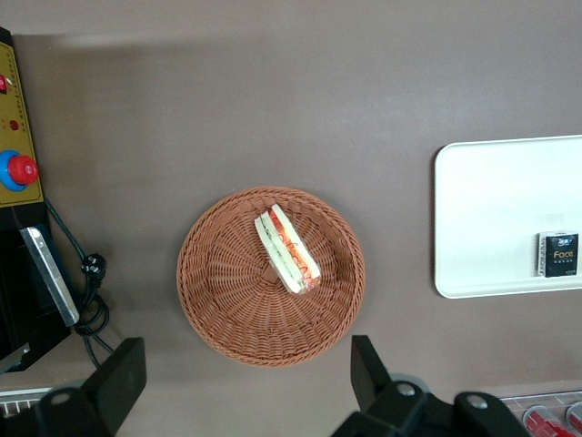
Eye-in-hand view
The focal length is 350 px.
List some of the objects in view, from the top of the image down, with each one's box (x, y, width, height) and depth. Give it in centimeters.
1. white tray: [435, 136, 147, 163]; 59.1 cm
2. brown wicker basket: [176, 187, 189, 180]; 59.2 cm
3. wrapped sandwich: [255, 204, 66, 91]; 49.1 cm
4. small black box: [537, 231, 41, 47]; 59.8 cm

